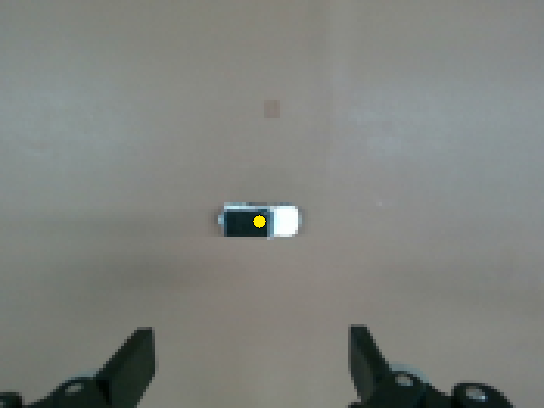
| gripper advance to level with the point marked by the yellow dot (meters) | 0.359 |
